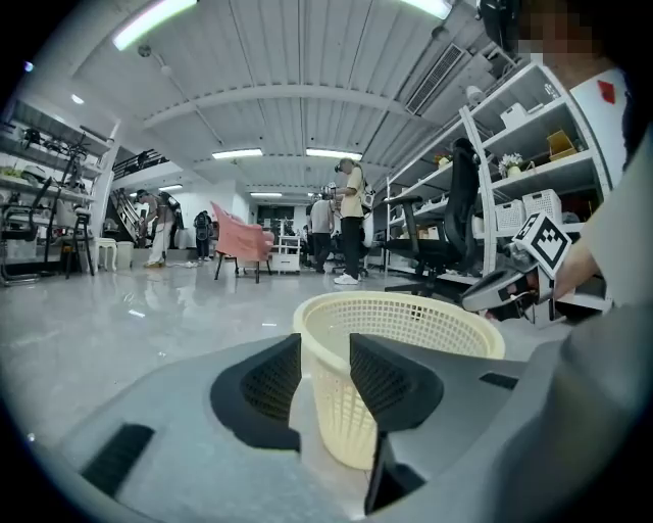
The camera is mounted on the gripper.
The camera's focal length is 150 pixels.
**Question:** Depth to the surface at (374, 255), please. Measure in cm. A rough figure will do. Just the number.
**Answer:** 506

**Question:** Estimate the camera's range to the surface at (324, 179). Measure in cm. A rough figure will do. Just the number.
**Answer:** 492

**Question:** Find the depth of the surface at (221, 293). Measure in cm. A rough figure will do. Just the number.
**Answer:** 105

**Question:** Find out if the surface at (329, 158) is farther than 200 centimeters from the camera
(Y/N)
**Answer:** Y

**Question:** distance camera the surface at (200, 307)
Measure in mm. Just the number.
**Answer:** 724

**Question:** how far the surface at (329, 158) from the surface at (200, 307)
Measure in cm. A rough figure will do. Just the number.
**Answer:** 423

